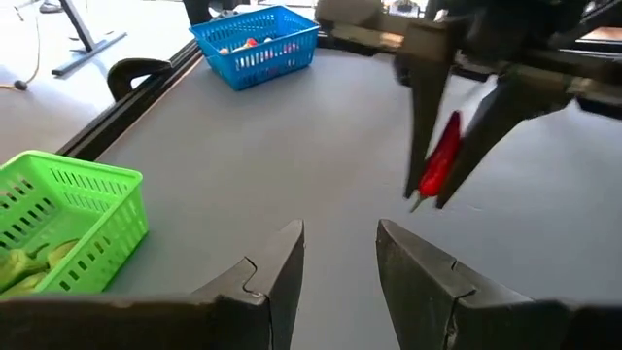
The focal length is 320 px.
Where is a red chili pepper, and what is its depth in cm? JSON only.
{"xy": [441, 158], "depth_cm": 17.2}
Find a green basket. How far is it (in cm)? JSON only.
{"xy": [70, 198], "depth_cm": 27.0}
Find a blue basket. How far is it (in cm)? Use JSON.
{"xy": [249, 66], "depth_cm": 40.2}
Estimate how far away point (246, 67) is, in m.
0.401
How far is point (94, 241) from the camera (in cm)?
20.2
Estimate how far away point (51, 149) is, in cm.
171.5
